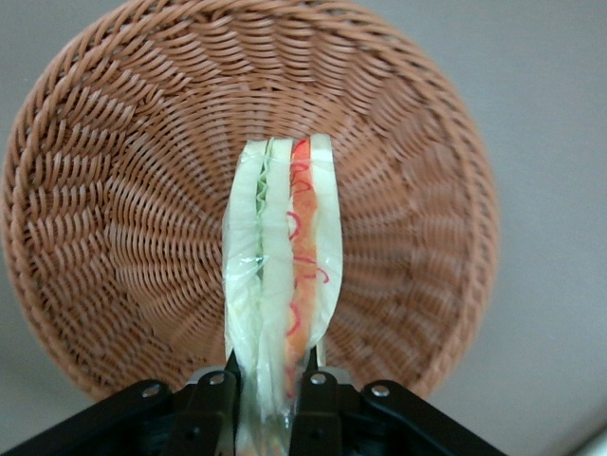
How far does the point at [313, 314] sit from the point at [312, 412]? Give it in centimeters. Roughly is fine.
about 5 cm
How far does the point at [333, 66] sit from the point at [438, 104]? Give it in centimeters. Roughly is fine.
about 6 cm
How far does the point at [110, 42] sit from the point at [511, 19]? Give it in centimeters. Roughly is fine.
about 24 cm
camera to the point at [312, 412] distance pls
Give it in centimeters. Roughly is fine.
about 10 cm
